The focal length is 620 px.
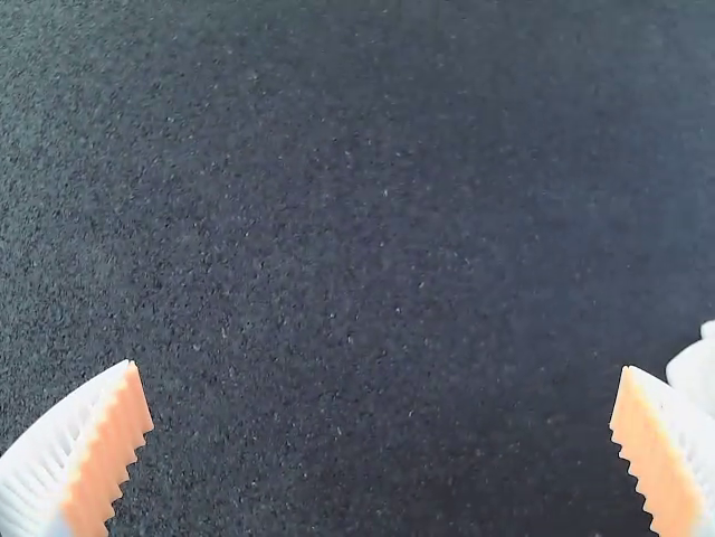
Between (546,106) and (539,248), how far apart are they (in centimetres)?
7.6

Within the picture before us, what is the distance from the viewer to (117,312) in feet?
0.61

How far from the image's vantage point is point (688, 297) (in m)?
0.23

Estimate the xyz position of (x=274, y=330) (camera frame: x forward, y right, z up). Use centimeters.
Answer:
(19.6, -3.6, -1.6)

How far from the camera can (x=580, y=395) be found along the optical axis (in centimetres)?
20.7

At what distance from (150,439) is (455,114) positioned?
0.568 ft

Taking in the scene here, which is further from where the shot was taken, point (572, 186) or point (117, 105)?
point (572, 186)

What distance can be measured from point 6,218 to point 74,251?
0.04 meters

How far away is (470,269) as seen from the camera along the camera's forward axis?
0.719 feet

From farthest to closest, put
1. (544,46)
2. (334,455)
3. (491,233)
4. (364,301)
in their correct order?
(544,46), (491,233), (364,301), (334,455)

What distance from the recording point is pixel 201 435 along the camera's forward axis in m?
0.18

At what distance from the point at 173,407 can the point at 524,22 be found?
24.6cm

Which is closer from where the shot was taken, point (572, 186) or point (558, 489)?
point (558, 489)

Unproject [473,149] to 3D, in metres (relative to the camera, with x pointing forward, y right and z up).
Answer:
(0.242, 0.035, 0.052)

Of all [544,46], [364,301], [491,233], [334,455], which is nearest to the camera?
[334,455]

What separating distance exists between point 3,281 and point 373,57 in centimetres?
18.0

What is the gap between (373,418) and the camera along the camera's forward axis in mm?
190

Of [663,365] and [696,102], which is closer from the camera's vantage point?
[663,365]

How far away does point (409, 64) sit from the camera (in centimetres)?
25.6

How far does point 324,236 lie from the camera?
21.4 cm

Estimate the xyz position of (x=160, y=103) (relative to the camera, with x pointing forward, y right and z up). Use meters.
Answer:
(0.224, -0.091, 0.071)

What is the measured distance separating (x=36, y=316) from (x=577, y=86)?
255 millimetres

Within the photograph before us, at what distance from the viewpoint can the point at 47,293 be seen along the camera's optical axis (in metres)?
0.18
